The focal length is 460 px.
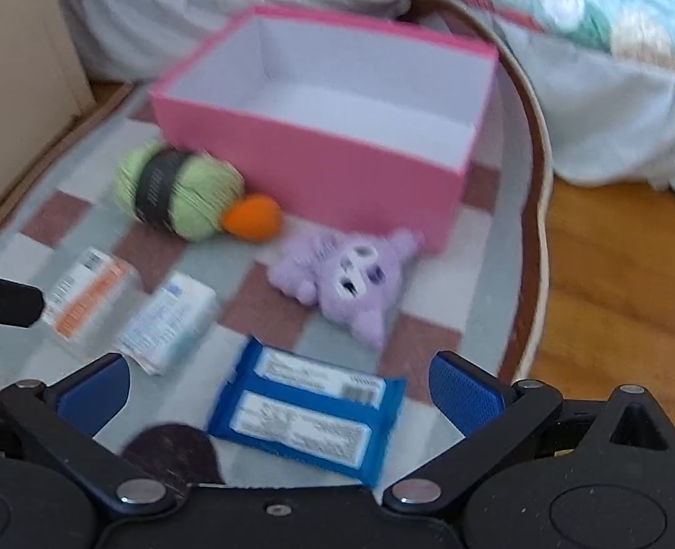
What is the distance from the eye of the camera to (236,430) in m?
0.30

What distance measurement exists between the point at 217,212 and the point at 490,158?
0.978 feet

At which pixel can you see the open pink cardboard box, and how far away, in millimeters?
(317, 148), 347 millimeters

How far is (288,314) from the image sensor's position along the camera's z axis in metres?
0.37

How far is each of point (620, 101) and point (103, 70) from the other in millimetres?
661

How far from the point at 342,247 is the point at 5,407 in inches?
12.05

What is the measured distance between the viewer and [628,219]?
1.469ft

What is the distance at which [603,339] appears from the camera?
0.37 meters

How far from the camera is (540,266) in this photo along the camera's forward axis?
0.41 meters

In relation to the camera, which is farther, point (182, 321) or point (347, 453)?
point (182, 321)

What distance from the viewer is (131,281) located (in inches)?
14.15

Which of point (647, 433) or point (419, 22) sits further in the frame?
point (419, 22)

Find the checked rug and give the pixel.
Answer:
[498, 256]

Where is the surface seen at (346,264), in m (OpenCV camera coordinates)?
(0.007, -0.008, 0.354)

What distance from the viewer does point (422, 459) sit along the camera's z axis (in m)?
0.31

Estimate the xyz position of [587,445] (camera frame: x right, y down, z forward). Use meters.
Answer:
(0.044, 0.030, 0.069)

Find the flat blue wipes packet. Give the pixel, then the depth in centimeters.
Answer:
(309, 418), 30.3 centimeters

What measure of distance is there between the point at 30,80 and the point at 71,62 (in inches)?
2.82

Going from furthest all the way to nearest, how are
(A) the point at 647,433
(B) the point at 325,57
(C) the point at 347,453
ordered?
(B) the point at 325,57, (C) the point at 347,453, (A) the point at 647,433

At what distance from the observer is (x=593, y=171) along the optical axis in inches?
17.80
